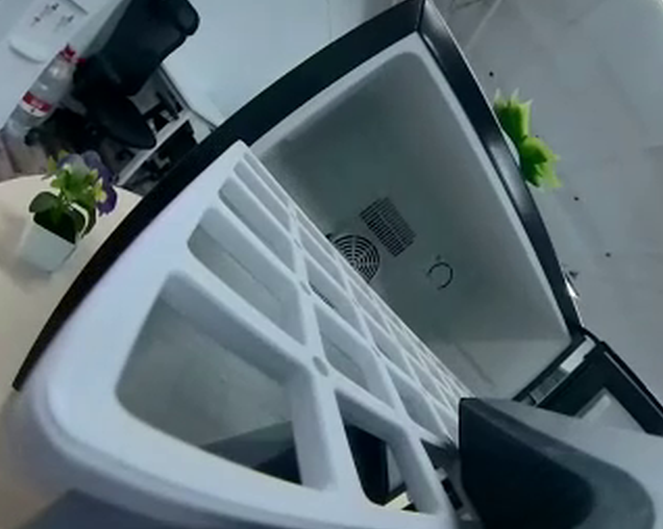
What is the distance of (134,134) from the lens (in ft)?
5.68

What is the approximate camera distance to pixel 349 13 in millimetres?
2762

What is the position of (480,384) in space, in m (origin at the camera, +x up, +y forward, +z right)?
(-0.158, 0.357, 0.184)

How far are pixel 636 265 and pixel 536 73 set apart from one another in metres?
2.95

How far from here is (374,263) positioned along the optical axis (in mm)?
450

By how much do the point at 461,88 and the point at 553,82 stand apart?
3685 millimetres

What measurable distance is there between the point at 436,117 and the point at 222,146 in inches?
6.36

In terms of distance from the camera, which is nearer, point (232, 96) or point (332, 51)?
point (332, 51)

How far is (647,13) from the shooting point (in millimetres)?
1128

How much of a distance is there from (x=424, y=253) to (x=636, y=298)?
518.5 centimetres

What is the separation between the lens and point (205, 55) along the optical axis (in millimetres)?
2158

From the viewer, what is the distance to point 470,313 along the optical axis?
449 mm

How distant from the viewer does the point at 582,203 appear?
333.4cm

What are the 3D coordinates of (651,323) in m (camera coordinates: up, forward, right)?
(-0.973, 3.080, 4.633)

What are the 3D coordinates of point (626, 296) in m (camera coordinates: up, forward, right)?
(-0.574, 3.537, 4.561)

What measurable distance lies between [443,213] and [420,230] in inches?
1.69

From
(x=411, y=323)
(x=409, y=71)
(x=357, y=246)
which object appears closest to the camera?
(x=409, y=71)

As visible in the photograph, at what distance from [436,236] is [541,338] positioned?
0.701ft

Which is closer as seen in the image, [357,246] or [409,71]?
[409,71]

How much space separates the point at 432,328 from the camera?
1.594ft

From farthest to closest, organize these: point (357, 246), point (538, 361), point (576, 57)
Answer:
point (576, 57) → point (357, 246) → point (538, 361)

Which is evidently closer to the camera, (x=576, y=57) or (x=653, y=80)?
(x=653, y=80)

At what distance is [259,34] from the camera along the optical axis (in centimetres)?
231.9
